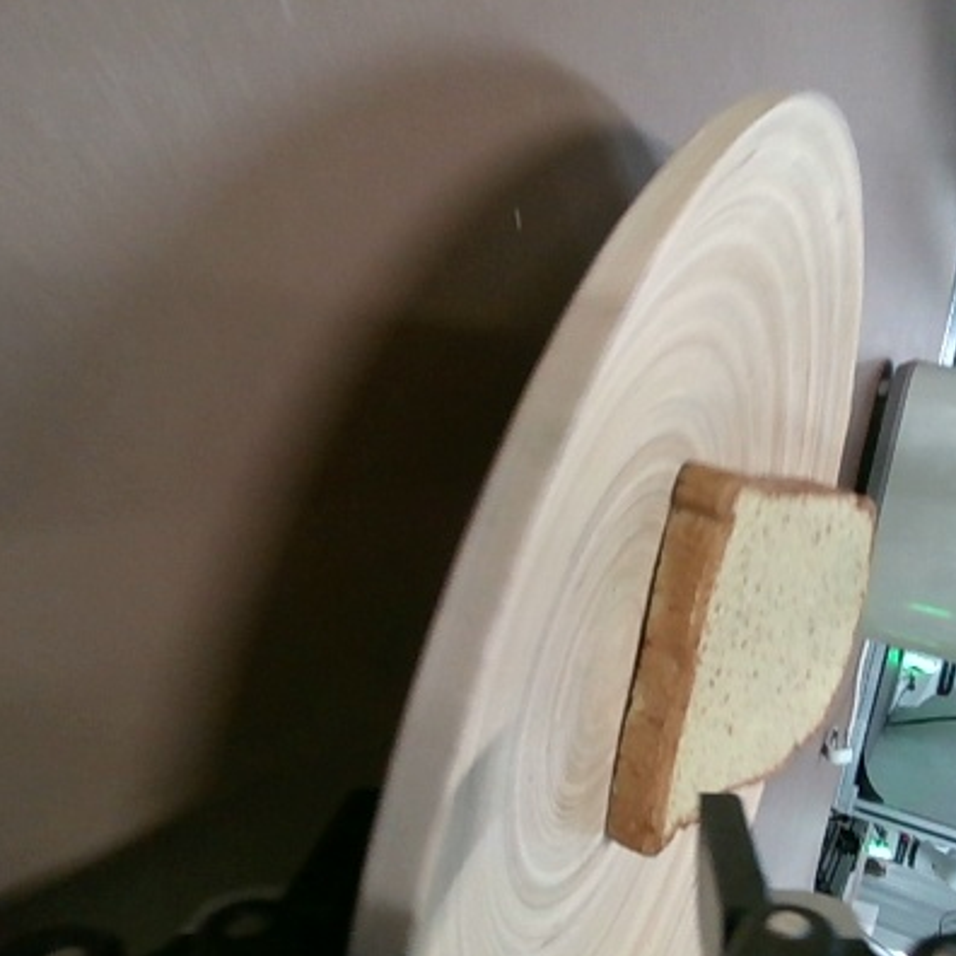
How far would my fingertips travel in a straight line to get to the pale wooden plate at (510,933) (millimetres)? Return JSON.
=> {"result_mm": 31}
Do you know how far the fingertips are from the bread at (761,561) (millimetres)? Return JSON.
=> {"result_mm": 98}
